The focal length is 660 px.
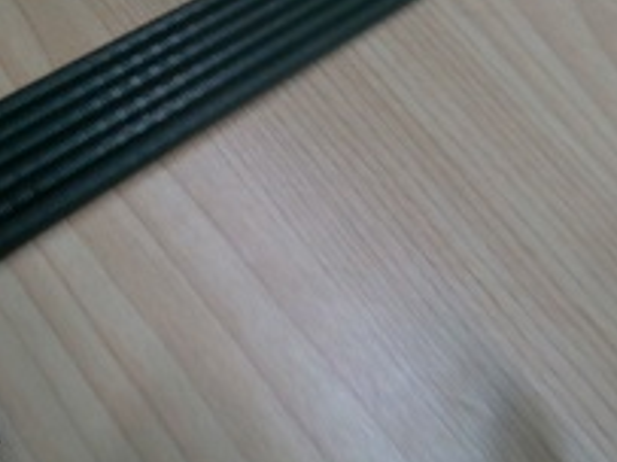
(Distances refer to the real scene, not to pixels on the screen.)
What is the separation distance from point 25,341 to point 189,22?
0.256 feet

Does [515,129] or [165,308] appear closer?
[165,308]

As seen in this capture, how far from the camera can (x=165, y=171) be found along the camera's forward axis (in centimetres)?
13.6

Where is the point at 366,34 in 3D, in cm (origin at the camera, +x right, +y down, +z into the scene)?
(1.3, -4.4, 15.5)

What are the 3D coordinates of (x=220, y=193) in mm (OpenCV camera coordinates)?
(-18, -8, 134)

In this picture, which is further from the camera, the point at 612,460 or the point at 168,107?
the point at 168,107

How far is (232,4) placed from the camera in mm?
152

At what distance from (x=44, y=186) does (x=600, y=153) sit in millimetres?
114

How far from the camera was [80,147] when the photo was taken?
0.434ft

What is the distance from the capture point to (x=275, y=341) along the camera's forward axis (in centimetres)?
12.1

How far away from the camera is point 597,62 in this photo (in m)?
0.155

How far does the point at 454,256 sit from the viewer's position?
13.1 cm

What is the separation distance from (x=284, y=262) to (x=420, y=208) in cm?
3.0

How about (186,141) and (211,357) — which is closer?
(211,357)

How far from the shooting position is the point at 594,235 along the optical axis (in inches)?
5.33

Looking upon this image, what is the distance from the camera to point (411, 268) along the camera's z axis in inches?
5.10

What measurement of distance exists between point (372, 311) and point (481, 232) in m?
0.028
